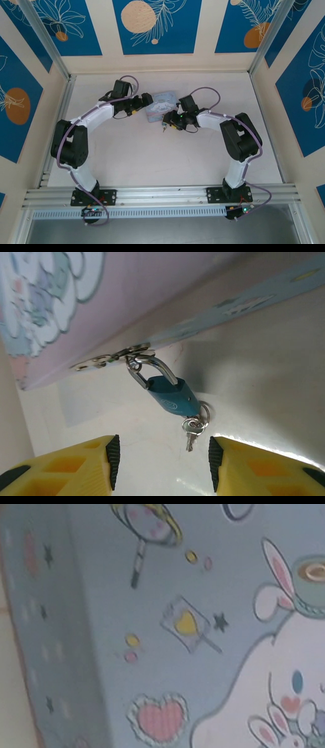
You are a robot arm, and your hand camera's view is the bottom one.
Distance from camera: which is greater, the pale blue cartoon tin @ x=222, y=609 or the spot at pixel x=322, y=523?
spot at pixel x=322, y=523
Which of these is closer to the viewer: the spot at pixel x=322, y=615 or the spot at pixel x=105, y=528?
spot at pixel x=105, y=528
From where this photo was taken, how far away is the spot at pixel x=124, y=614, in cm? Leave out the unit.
13.1
